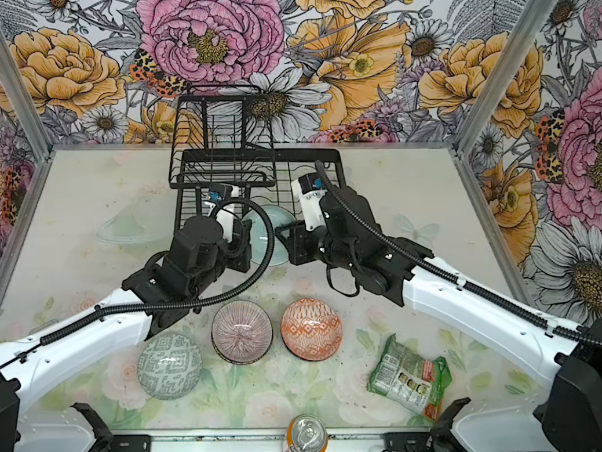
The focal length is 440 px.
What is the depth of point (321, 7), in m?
0.973
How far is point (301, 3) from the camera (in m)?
0.964
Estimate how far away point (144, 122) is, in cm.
122.1
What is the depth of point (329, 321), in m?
0.864
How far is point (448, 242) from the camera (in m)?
1.038
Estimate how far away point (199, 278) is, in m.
0.636
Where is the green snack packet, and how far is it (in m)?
(419, 383), 0.801 m
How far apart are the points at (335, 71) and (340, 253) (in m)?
0.590
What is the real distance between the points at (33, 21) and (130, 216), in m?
0.496
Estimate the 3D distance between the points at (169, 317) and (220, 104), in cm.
71.0
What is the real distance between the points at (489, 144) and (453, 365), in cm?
60.5
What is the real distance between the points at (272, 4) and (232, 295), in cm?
67.2
